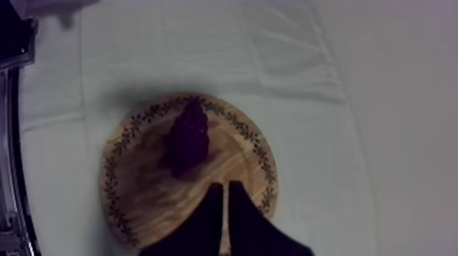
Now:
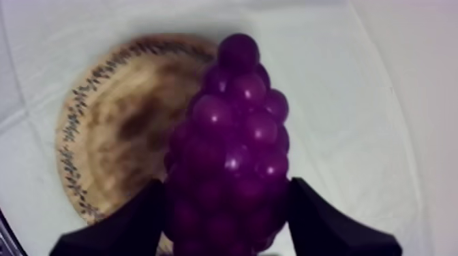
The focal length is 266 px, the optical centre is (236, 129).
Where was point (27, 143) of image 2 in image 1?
[76, 141]
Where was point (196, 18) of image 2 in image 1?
[237, 91]
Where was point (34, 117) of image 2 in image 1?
[89, 123]
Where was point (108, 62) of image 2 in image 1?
[164, 102]
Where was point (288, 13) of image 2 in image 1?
[302, 105]
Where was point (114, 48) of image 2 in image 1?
[170, 95]
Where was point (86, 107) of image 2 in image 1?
[139, 131]
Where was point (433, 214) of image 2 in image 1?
out of view
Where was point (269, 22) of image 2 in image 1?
[287, 109]
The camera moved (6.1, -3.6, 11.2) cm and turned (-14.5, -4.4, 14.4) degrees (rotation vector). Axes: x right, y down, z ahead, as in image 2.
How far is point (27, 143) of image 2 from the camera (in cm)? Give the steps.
In image 1: (76, 141)
Lens distortion: too large to triangulate
Depth ≈ 28.8 cm
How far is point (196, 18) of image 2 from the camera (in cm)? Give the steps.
In image 1: (237, 91)
Lens distortion: too large to triangulate
Depth ≈ 34.2 cm
